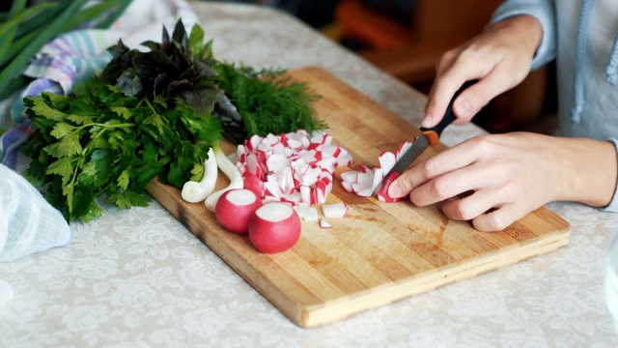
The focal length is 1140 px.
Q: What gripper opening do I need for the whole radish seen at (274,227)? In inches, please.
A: about 1.5in
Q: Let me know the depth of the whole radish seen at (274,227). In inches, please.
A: about 31.7in
